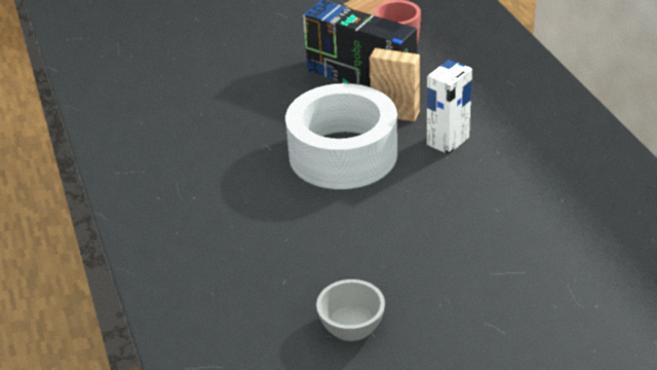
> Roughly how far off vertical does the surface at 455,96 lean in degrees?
0
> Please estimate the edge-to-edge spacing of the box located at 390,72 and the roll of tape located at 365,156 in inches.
0.7
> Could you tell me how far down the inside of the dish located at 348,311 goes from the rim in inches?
0.8
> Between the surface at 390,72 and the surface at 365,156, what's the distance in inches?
4.4
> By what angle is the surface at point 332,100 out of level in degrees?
89
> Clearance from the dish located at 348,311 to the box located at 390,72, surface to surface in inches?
10.2
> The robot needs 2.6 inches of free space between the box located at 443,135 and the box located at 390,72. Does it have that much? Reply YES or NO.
NO
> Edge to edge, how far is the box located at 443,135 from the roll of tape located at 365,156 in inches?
1.2
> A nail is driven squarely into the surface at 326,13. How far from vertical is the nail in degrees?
0
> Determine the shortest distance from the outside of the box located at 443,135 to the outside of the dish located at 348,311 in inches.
8.5
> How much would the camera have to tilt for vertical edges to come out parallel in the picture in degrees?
39
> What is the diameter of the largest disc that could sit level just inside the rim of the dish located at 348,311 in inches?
1.9
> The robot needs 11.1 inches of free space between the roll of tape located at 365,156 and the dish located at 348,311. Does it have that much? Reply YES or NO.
NO
